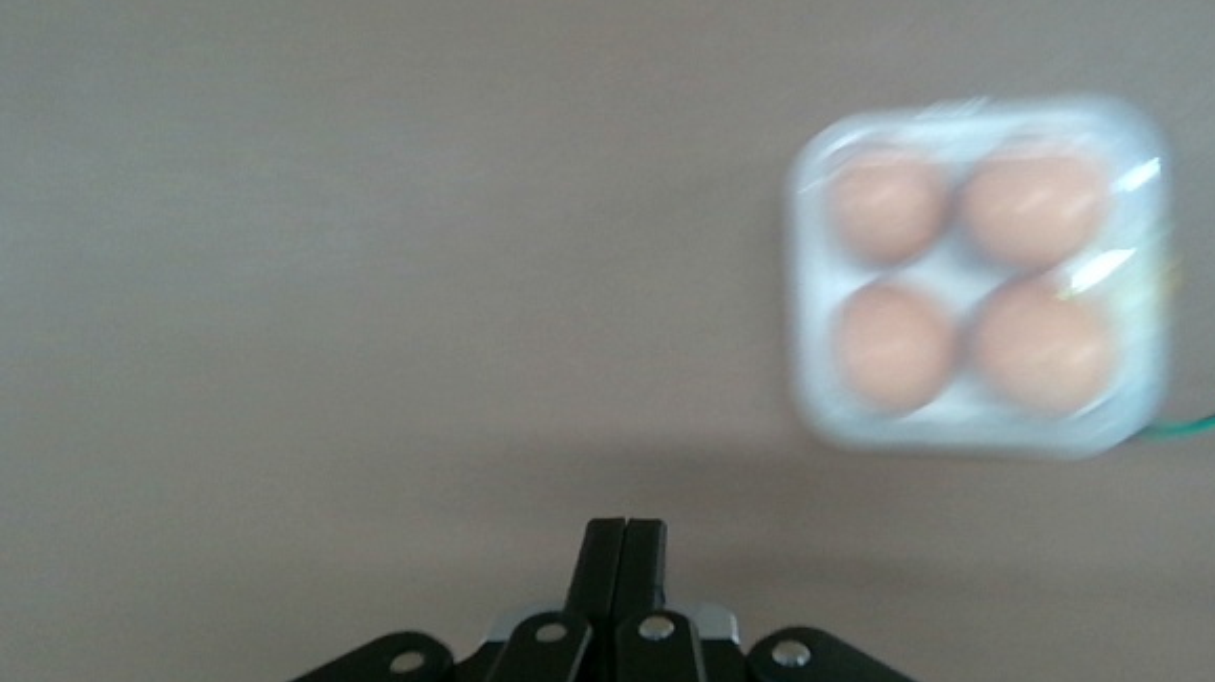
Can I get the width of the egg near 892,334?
3.4 cm
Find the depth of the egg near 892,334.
Around 24.2 cm.
